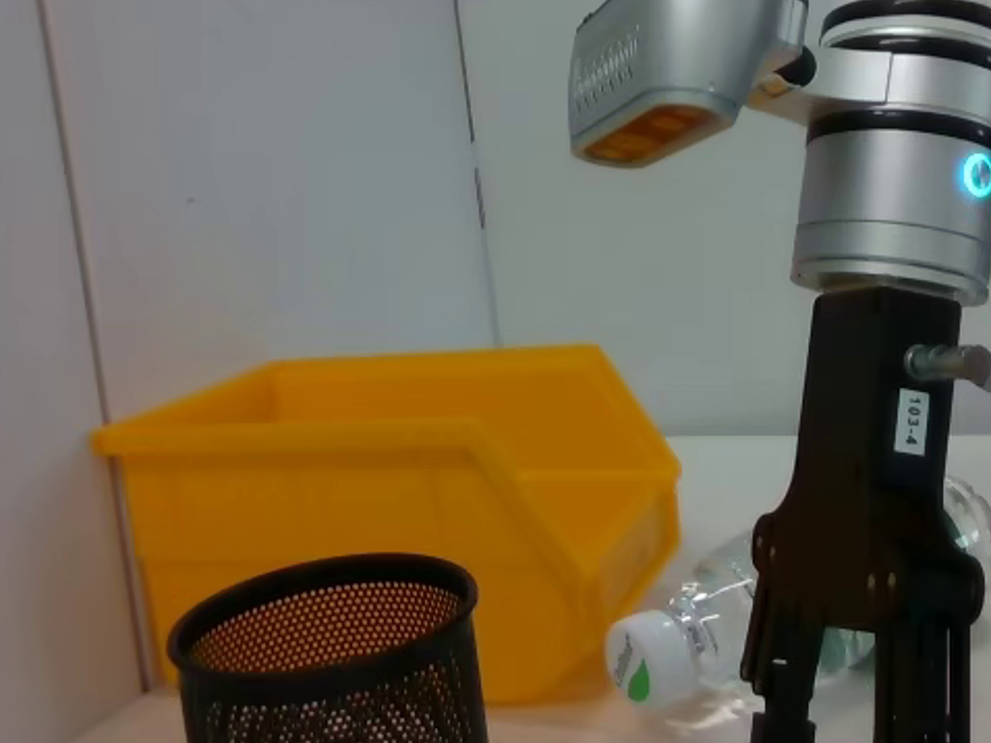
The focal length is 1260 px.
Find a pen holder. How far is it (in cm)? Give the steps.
Location: (330, 673)
Endpoints: (171, 654), (477, 654)
Apparent span = 477 - 171 = 306 px
Actual span ≈ 7.9 cm
Depth = focal length × actual span / apparent span = 1260 × 7.9 / 306 = 32.5 cm
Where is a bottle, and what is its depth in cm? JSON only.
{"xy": [699, 663], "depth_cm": 45.1}
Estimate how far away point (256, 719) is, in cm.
30.8
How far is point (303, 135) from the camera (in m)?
0.713
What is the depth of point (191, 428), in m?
0.524
